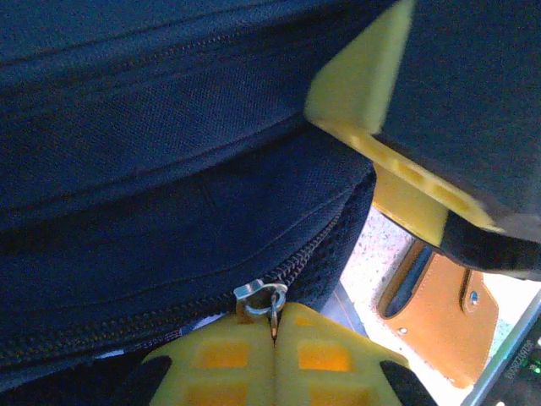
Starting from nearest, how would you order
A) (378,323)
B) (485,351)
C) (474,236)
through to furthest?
(474,236), (378,323), (485,351)

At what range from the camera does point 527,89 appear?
0.061 meters

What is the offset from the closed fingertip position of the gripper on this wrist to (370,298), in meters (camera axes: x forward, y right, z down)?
(0.121, 0.064, 0.028)

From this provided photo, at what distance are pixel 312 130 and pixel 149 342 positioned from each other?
0.248 feet

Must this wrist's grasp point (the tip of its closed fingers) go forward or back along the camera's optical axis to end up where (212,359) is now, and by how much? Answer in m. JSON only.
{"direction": "back", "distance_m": 0.022}

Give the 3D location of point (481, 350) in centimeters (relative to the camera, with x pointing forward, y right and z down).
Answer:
(25.1, 16.3, 11.4)

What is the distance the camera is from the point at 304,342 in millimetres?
70

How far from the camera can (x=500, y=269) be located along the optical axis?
0.124m

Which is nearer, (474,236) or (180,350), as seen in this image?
(180,350)

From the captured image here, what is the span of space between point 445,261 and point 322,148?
6.87 inches

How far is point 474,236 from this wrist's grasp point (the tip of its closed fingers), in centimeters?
10.3

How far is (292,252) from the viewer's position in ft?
0.296

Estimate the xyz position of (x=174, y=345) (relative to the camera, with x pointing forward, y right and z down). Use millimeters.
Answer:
(68, -20, 30)

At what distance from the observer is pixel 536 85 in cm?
6.0

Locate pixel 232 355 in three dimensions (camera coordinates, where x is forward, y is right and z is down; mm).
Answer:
(71, -8, 33)

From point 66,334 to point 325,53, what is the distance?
0.098 metres

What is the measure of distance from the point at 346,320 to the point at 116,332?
14.6 cm

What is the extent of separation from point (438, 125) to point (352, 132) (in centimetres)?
2.0

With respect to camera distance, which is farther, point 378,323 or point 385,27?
point 378,323

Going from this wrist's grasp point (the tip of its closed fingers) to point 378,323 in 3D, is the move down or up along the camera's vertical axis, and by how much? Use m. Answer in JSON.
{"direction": "down", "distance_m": 0.046}

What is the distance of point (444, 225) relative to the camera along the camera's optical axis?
0.154 meters

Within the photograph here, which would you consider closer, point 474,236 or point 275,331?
point 275,331

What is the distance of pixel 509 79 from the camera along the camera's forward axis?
62mm

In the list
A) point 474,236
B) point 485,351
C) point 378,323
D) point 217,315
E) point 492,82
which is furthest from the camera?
point 485,351

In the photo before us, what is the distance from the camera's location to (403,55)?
0.071 metres

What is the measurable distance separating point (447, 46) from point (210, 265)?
0.247 ft

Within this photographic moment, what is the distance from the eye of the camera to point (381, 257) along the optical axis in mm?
220
